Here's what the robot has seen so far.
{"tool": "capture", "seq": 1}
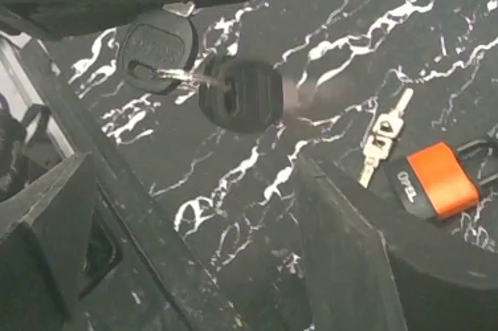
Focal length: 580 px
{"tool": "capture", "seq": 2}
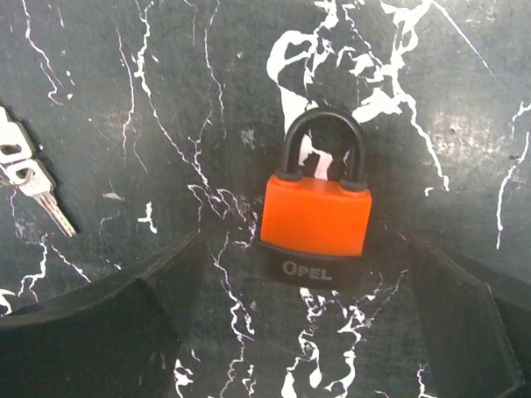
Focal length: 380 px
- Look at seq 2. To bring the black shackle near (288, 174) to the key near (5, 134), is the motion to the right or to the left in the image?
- Left.
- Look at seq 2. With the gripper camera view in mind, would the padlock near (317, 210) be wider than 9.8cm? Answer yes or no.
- No.
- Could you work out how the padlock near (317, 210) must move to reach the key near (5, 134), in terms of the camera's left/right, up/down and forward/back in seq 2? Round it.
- 13cm to the left; 3cm up; 1cm forward.
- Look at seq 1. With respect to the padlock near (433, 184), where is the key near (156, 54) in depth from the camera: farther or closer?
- Closer.
